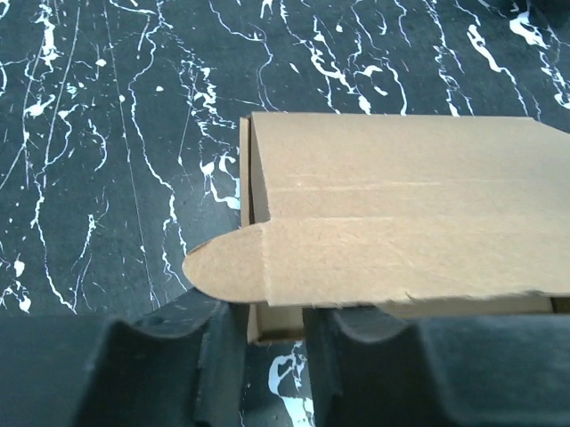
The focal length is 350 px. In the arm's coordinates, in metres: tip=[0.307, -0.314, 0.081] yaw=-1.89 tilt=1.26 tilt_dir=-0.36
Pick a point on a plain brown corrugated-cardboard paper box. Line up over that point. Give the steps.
Plain brown corrugated-cardboard paper box: pixel (414, 215)
Going straight down, the gripper lands at: (274, 260)
Gap right in the image ≈ 0.040 m
Gap up in the image ≈ 0.004 m
Image right, in the arm's axes = (cos(yaw), sin(yaw)) = (cos(-1.89), sin(-1.89)) = (-0.314, -0.949)
Image up, in the arm's axes = (-sin(yaw), cos(yaw)) = (0.949, -0.314)
Move = gap right × image right + gap up × image up = 0.040 × (-0.314, -0.949) + 0.004 × (0.949, -0.314) = (-0.009, -0.039) m
New position = tip + move = (0.307, -0.314) + (-0.009, -0.039) = (0.298, -0.353) m
Length of the move = √((-0.009)² + (-0.039)²) = 0.040 m
Already lined up (within 0.02 m)? 0.040 ≥ 0.02, so no
